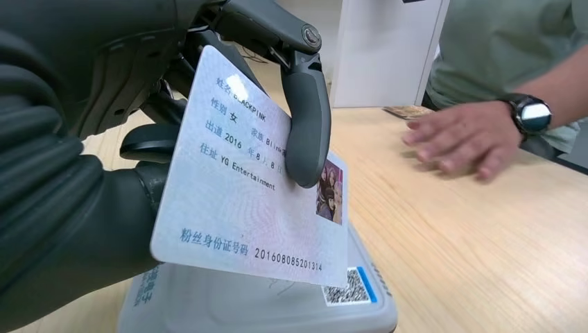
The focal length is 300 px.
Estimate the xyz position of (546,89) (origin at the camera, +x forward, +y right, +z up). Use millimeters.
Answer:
(386, 329, 105)

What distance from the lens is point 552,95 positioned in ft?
1.25

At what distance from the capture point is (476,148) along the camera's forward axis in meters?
0.33

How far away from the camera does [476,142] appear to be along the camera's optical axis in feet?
1.09

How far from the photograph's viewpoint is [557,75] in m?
0.39

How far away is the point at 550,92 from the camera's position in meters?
0.38

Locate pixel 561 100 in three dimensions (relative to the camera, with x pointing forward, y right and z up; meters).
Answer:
(0.381, 0.343, 0.089)

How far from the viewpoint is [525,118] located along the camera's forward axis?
355 mm

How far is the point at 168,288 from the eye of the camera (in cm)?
13.5

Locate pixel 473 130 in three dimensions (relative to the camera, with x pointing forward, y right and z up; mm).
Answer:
(338, 203, 45)

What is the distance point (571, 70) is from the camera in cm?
38.8

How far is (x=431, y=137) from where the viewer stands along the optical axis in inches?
13.68
